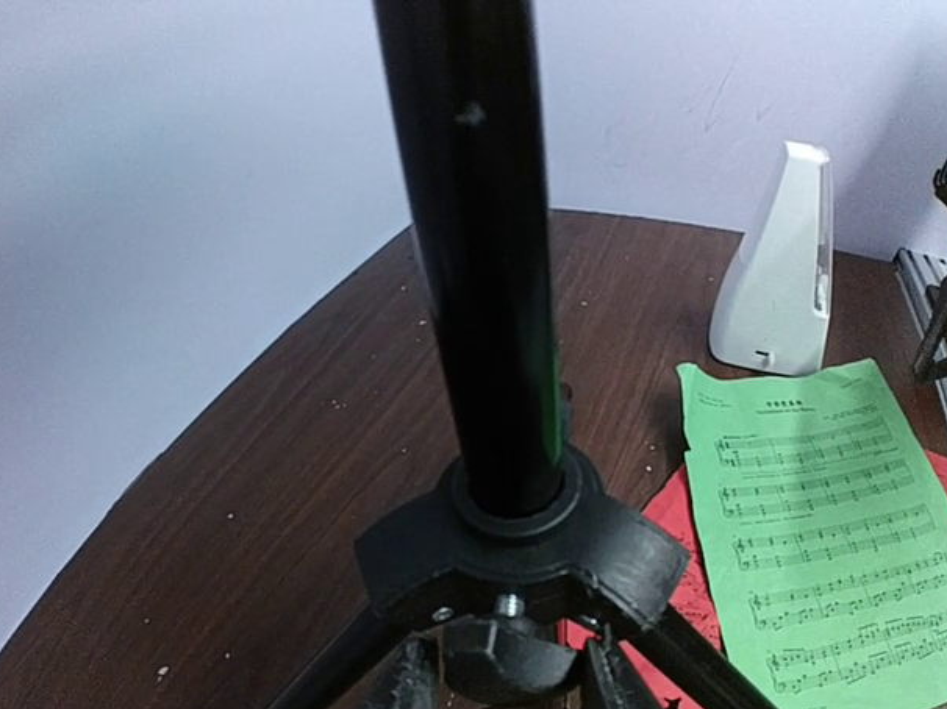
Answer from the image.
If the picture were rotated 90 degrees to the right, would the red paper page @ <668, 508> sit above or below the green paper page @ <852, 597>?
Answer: above
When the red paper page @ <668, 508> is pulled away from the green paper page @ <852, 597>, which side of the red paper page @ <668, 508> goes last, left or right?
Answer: right
